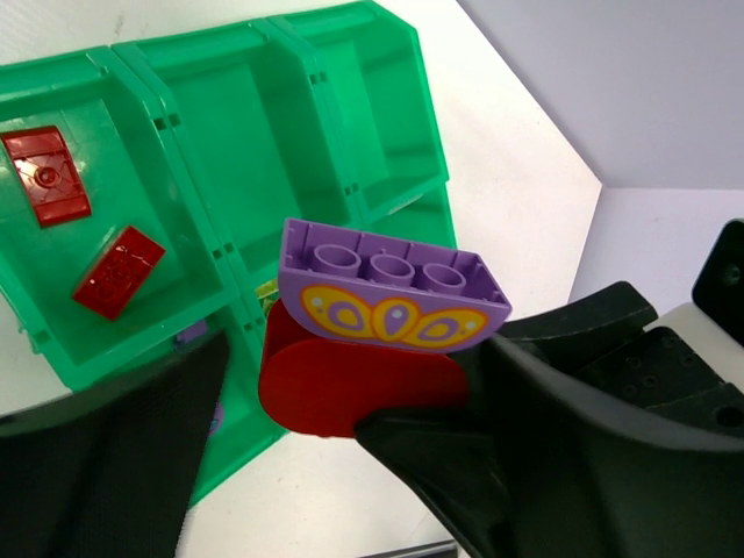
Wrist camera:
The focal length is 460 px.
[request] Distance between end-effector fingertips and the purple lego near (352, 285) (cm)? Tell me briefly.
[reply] I estimate 4.3 centimetres.
